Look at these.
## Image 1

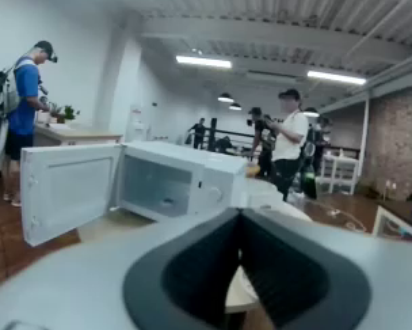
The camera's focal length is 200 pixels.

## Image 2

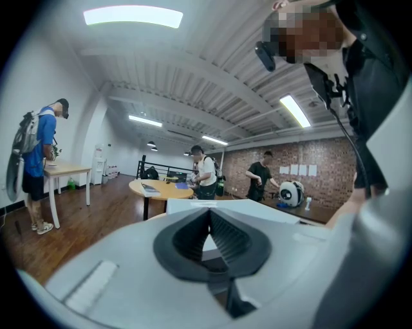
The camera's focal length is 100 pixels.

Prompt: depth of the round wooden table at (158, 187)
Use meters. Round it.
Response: 1.4 m

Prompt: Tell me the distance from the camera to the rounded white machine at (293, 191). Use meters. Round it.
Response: 1.1 m

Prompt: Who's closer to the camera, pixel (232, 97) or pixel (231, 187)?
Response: pixel (232, 97)

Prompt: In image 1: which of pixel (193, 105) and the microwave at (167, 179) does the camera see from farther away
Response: pixel (193, 105)

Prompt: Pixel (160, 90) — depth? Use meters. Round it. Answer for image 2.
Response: 2.1 m

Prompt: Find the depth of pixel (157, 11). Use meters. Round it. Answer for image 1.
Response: 2.9 m

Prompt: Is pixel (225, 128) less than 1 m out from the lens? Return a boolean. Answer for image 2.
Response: false

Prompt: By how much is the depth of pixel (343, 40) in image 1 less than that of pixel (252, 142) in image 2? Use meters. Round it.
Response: 1.6 m

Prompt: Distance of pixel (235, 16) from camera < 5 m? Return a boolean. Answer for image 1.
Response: true

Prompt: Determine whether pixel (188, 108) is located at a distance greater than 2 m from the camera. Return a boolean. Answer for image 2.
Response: true

